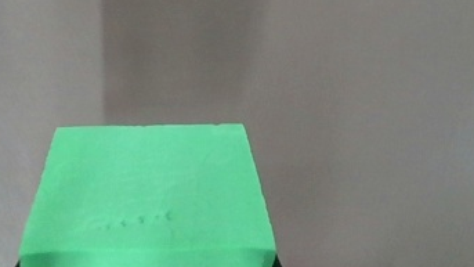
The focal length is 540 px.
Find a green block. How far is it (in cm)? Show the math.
Location: (148, 248)
Opposite edges: (21, 258), (272, 258)
Size in pixels = 272 - 21 = 251 px
Real size ≈ 5.7 cm
Distance = focal length * real size / size in pixels = 540 * 5.7 / 251 = 12.3 cm
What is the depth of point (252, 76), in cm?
24.8
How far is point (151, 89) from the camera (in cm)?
24.2
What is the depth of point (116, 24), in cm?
23.1
